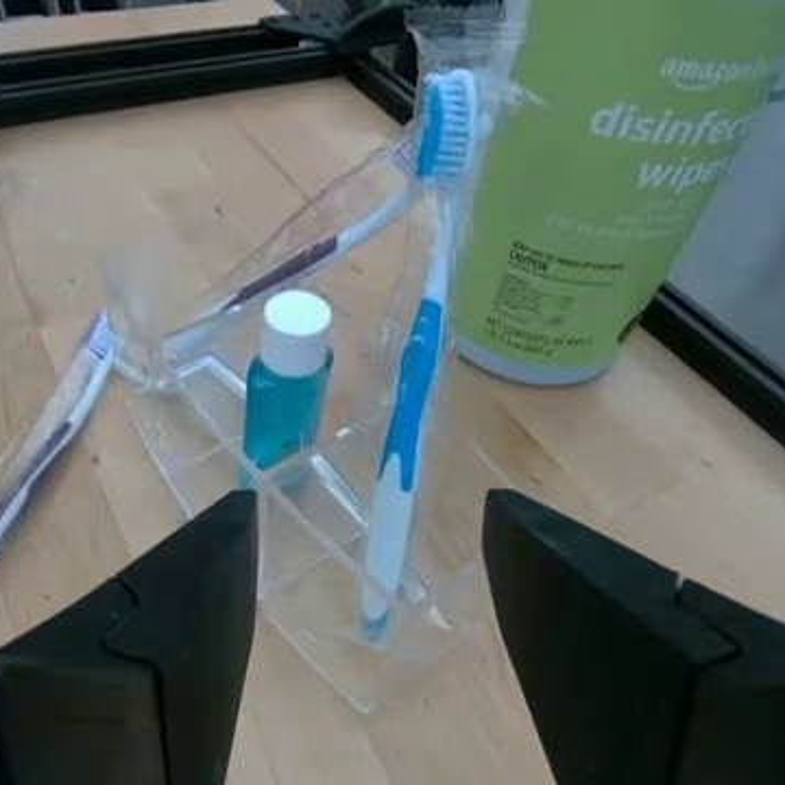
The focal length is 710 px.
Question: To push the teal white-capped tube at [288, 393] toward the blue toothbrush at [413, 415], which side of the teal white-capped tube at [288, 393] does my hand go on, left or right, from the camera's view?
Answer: left

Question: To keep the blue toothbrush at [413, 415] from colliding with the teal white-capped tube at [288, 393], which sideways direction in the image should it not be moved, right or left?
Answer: left

